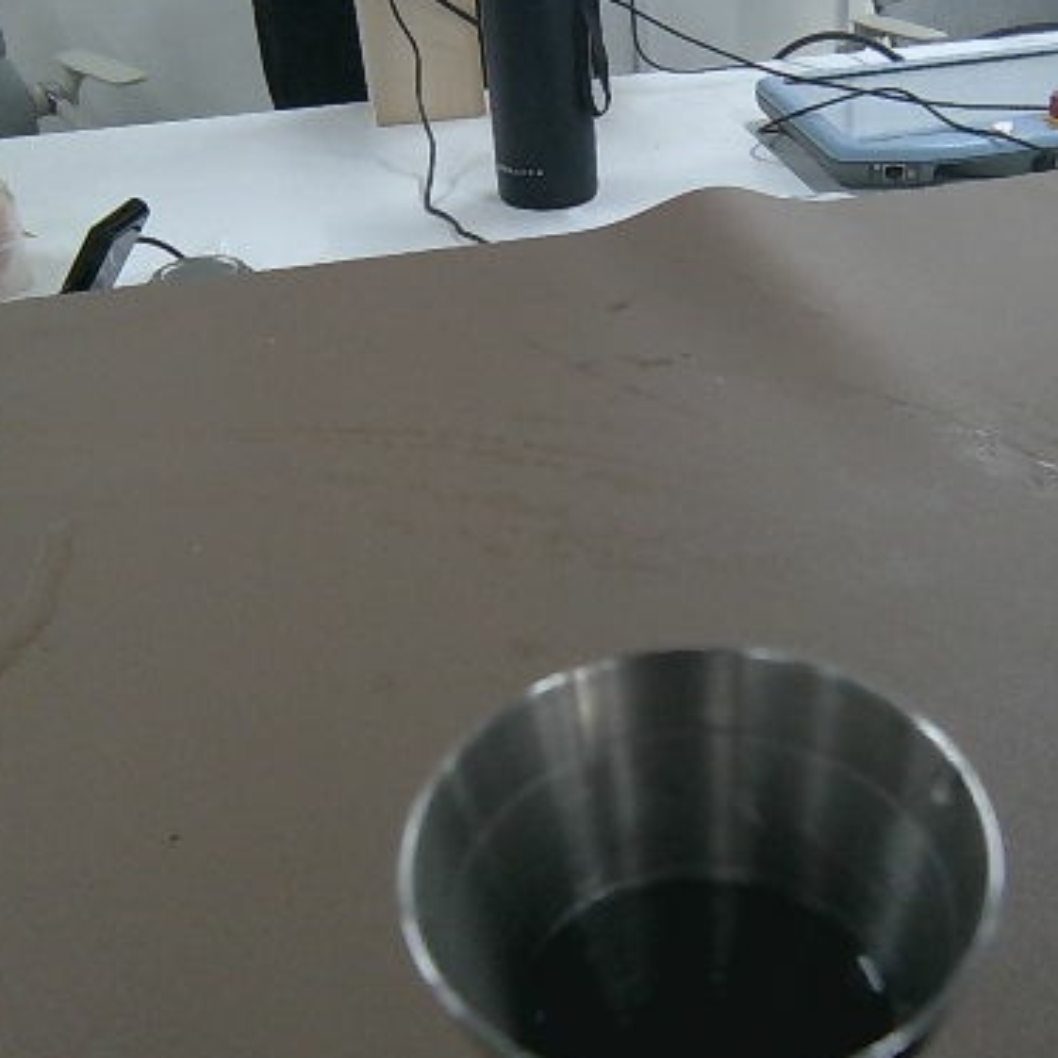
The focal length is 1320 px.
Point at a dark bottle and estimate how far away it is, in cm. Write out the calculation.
Pixel: (541, 32)
Opposite edges: (480, 27), (596, 20)
Apparent size = sqrt((596 - 480)**2 + (27 - 20)**2) = 116 px
Physical size ~ 7.6 cm
Distance from the camera = focal length * physical size / apparent size = 1320 * 7.6 / 116 = 86.5 cm
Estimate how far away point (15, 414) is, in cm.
42.9
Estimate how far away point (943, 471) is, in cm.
37.9
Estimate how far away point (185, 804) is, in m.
0.272
